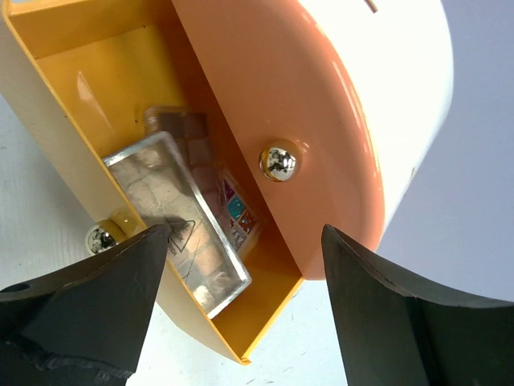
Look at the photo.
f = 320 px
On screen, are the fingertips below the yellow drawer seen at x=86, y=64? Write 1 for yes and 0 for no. 1
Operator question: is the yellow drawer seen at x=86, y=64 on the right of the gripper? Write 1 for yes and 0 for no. 0
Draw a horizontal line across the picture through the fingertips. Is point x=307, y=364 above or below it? below
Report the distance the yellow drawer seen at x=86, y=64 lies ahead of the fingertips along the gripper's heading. 0.110 metres
